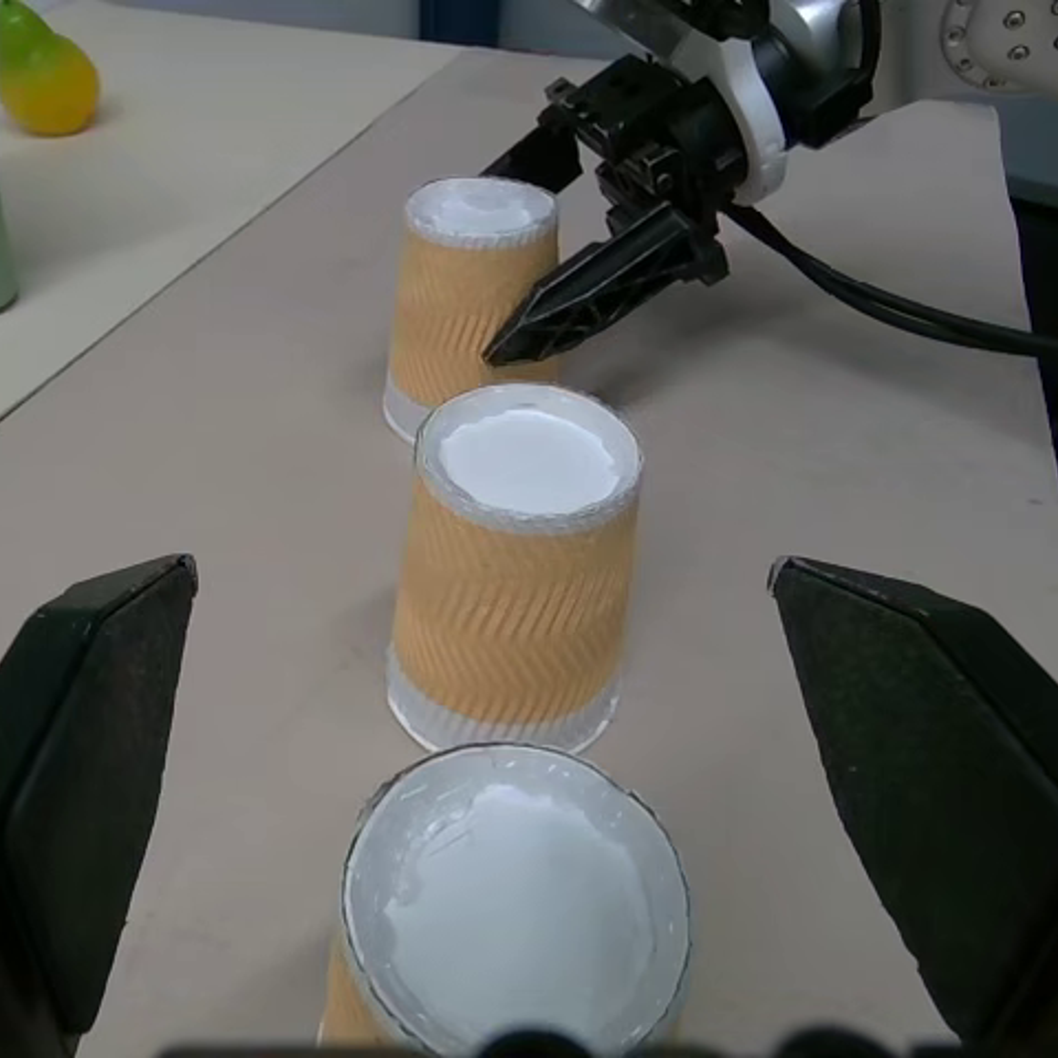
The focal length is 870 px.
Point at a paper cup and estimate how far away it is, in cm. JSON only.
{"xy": [512, 891], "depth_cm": 13.6}
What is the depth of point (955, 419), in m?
0.350
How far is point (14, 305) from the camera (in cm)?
43.6
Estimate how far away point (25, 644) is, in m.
0.072
